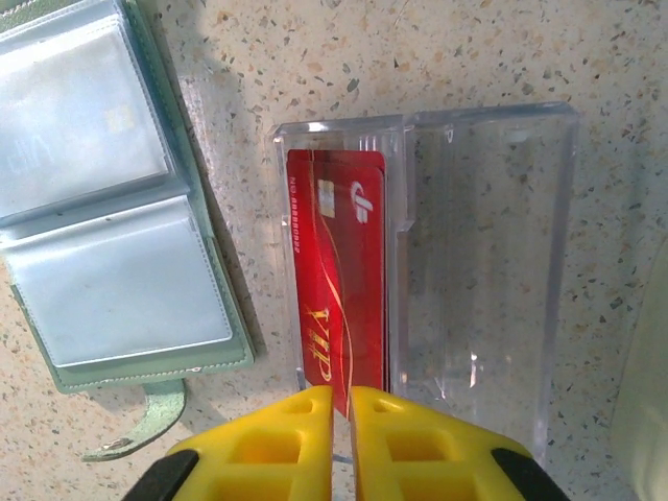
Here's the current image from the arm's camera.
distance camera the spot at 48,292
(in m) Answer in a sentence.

The z-distance from the camera to the spot at 48,292 is 0.177 metres.

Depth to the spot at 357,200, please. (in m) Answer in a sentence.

Seen from the camera, the spot at 357,200 lies at a depth of 0.107 metres.

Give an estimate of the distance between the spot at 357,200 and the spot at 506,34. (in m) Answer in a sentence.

The segment joining the spot at 357,200 and the spot at 506,34 has a length of 0.078 metres.

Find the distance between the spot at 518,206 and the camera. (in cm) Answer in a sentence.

The spot at 518,206 appears at a camera distance of 14.4 centimetres.

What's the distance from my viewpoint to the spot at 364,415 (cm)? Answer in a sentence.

Relative to the camera, the spot at 364,415 sits at a depth of 7.4 centimetres.

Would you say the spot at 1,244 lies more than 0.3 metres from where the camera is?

Nope

